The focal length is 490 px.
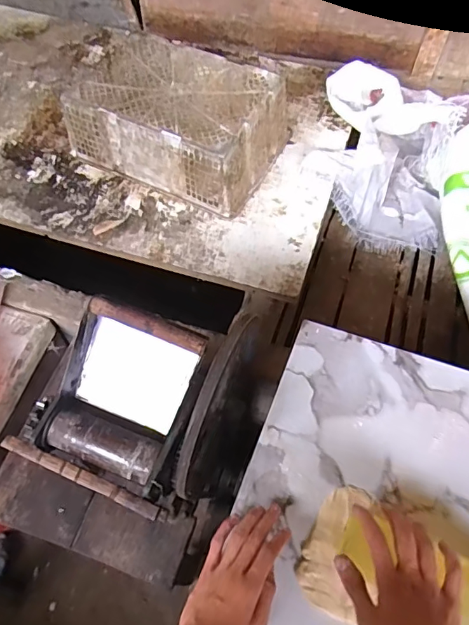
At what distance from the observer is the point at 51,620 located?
1.249 metres

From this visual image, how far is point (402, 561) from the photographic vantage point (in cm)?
49.8

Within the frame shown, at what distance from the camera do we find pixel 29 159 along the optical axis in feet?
3.997

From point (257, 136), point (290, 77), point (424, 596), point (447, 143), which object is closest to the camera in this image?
point (424, 596)

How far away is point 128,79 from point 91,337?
754 mm

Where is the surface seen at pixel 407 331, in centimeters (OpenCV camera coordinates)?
(41.1, 4.6, 116.0)

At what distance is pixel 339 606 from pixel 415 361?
1.093 ft

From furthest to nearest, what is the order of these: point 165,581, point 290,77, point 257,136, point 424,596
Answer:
point 290,77 > point 257,136 > point 165,581 > point 424,596

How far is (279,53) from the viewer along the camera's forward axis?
1.445 meters

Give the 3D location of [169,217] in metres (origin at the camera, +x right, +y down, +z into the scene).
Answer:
(-0.148, -0.218, 1.119)

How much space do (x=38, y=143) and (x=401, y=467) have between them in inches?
44.84

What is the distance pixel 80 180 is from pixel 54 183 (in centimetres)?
6.0

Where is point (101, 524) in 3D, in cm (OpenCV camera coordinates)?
(-21.8, 34.9, 80.2)

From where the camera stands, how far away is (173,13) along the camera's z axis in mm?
1441

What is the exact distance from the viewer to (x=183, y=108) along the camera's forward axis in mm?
1086

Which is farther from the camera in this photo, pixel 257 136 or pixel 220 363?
pixel 257 136

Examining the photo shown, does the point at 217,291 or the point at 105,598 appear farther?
the point at 105,598

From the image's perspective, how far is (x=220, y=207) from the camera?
3.613 ft

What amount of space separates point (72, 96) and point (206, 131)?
32.8 cm

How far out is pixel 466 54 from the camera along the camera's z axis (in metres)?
1.337

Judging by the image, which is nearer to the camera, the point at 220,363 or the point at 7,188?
the point at 220,363

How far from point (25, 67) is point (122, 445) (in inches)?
49.47

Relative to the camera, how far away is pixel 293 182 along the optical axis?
1163 mm
